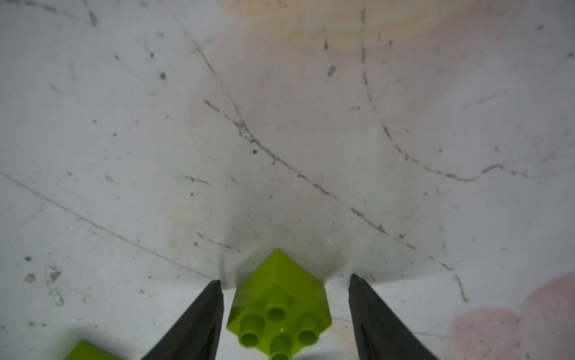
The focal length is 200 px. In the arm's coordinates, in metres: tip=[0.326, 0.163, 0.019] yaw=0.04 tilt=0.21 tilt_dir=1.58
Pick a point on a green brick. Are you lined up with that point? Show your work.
Green brick: pixel (278, 299)
Where the gripper would land: (286, 293)
Offset right in the image ≈ -0.003 m
Offset up in the image ≈ 0.012 m (measured parallel to the ground, though from here the point appears below the landing spot)
Image right, in the arm's axes = (cos(yaw), sin(yaw)) = (cos(0.04), sin(0.04)) = (0.999, 0.040)
Image up, in the arm's axes = (-sin(yaw), cos(yaw)) = (-0.040, 0.999)
Move = offset right × image right + offset up × image up = -0.003 × (0.999, 0.040) + 0.012 × (-0.040, 0.999) = (-0.003, 0.012) m
New position = tip + move = (0.326, 0.163) + (-0.003, 0.012) = (0.323, 0.175) m
Distance to move = √((-0.003)² + 0.012²) = 0.012 m
Lined up (within 0.02 m)? 0.012 < 0.02, so yes
